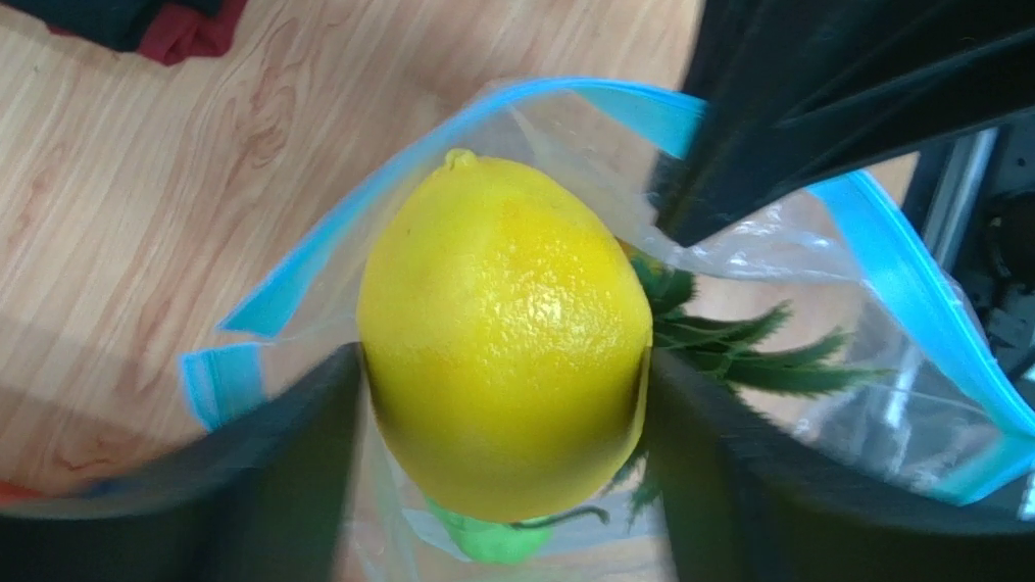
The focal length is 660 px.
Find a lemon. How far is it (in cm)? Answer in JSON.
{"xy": [502, 317], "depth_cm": 12.6}
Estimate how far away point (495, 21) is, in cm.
37.5
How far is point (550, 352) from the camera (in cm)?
12.7
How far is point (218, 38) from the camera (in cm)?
33.0
